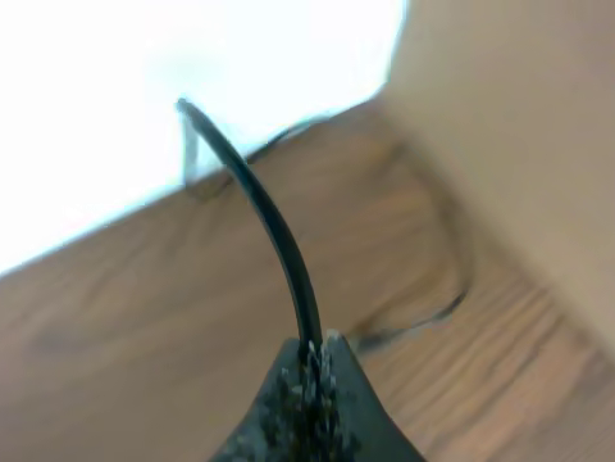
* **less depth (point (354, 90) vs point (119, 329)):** point (119, 329)
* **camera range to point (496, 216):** 15.6 in
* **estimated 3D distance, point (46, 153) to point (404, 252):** 11.7 in
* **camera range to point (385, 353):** 13.5 in
